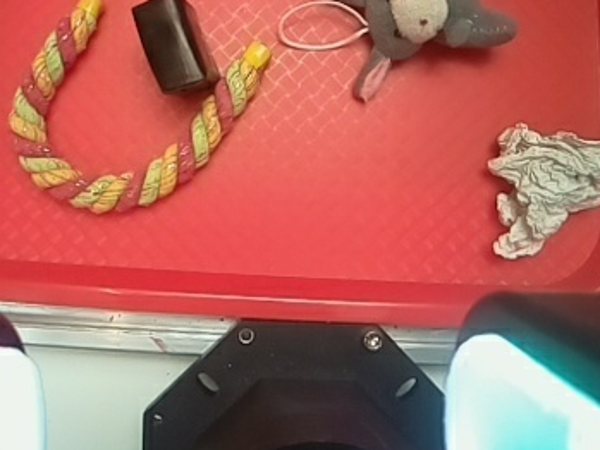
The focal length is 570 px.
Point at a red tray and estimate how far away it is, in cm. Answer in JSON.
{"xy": [217, 272], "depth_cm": 27.6}
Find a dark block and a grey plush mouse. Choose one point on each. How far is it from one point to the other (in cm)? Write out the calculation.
Dark block: at (174, 42), depth: about 25.3 cm
Grey plush mouse: at (423, 9), depth: about 25.2 cm
Offset across the image: about 11.2 cm
Depth offset = 25.3 - 25.2 = 0.1 cm
Straight-line distance = sqrt(offset across the image^2 + depth offset^2) = sqrt(11.2^2 + 0.1^2) = 11.2 cm
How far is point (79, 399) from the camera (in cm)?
27.8
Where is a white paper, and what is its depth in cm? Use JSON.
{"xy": [547, 179], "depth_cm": 25.7}
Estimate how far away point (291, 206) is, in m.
0.278
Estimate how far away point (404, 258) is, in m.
0.273
